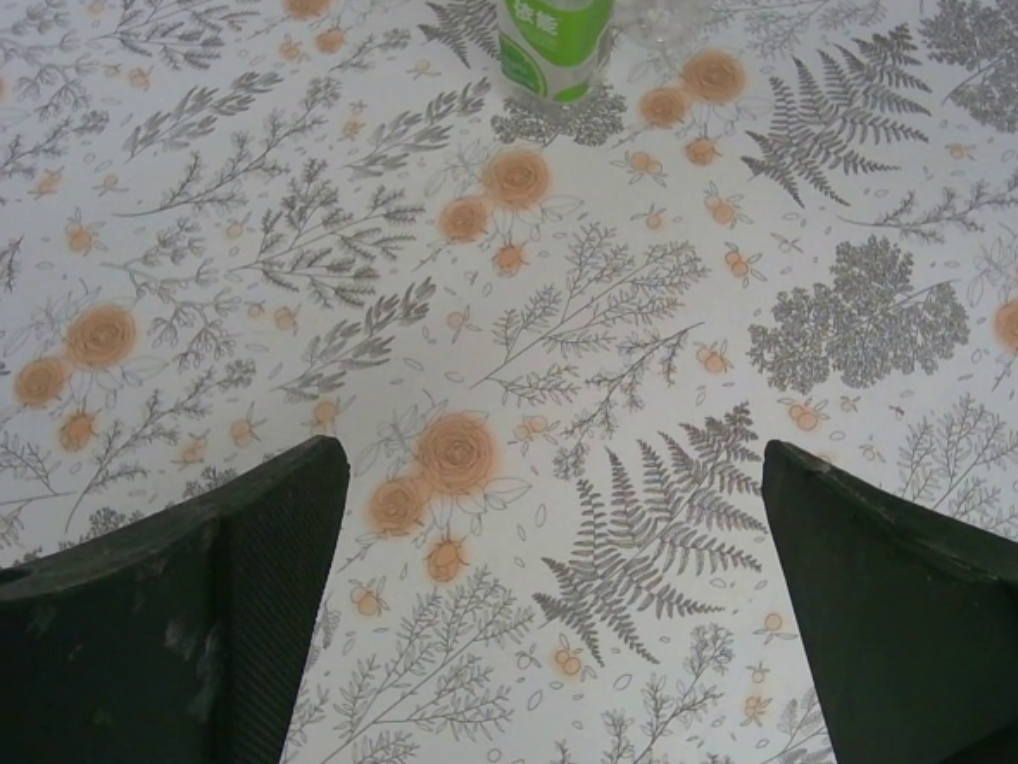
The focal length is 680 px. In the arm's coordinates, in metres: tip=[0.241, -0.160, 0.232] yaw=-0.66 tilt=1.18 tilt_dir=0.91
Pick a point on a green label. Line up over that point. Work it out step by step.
Green label: at (565, 37)
Where the gripper would land: (555, 529)
Offset right in the image: about 0.005 m
Offset up in the image: about 0.248 m
Image right, in the arm's axes = (cos(yaw), sin(yaw)) = (cos(-0.66), sin(-0.66)) = (0.790, -0.613)
Image up, in the arm's axes = (-sin(yaw), cos(yaw)) = (0.613, 0.790)
Move = offset right * image right + offset up * image up = 0.005 * (0.790, -0.613) + 0.248 * (0.613, 0.790) = (0.156, 0.193) m
Target = tip + move = (0.241, -0.160) + (0.156, 0.193) = (0.397, 0.033) m
Length of the move = sqrt(0.156^2 + 0.193^2) = 0.248 m
Already lined up (within 0.02 m)? 0.248 >= 0.02, so no
